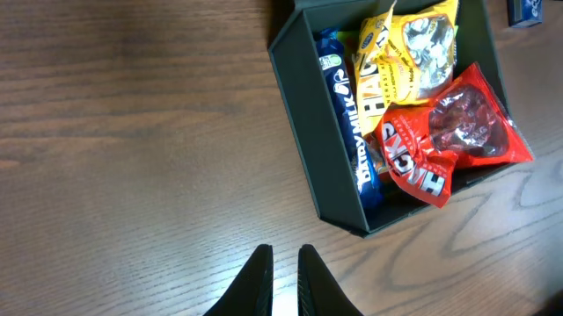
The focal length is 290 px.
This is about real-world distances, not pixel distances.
If I drew a straight line from the point at <203, 131> to the point at <341, 213>, how long would it be?
Estimated: 14.5 cm.
The point at <359, 137> and the point at <530, 165>: distance?
Around 33.1 cm, point to point.
Do you think the point at <530, 165> or the point at <359, 137> is closer to the camera?
The closer one is the point at <359, 137>.
Quick sanity check: the point at <341, 213> more than 60 cm out from the camera? (Y/N)
N
